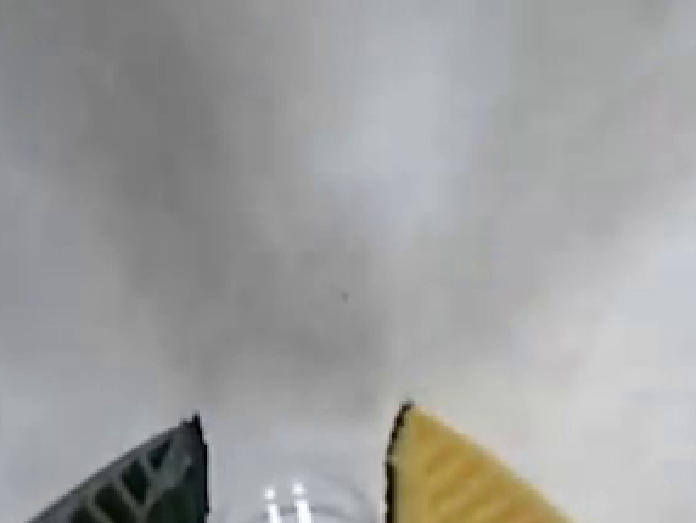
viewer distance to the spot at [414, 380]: 13.4 centimeters
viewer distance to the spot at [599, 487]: 14.3 centimeters
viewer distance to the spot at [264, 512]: 14.3 centimeters
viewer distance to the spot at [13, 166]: 11.8 centimeters
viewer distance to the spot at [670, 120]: 12.0 centimeters
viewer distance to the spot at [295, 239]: 12.3 centimeters
